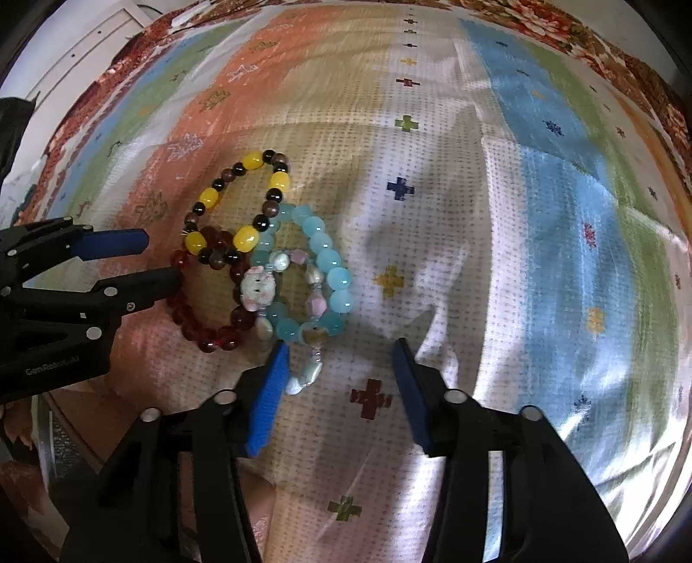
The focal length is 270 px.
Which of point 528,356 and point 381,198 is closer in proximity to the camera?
point 528,356

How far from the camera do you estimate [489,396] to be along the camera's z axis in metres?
0.11

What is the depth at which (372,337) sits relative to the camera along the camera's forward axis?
0.403 ft

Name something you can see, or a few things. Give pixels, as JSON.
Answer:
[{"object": "pearly charm bracelet", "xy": [299, 315]}]

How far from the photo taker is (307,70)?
19.7 centimetres

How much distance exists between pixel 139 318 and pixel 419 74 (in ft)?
0.98

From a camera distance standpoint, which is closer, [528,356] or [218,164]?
[528,356]

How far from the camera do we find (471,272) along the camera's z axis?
126mm

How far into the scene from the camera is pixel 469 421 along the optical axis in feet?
0.20

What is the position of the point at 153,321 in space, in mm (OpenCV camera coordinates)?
(-123, 24, 137)

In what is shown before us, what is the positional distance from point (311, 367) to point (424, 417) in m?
0.06

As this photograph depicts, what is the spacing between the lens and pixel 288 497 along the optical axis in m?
0.10

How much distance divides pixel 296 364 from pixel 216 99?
0.877 ft

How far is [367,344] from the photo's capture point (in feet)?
0.40

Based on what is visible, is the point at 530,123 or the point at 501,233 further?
the point at 530,123

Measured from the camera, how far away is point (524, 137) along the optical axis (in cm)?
14.7

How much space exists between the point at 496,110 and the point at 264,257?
0.21 meters

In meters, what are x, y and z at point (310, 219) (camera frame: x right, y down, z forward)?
(-0.018, -0.034, 0.137)
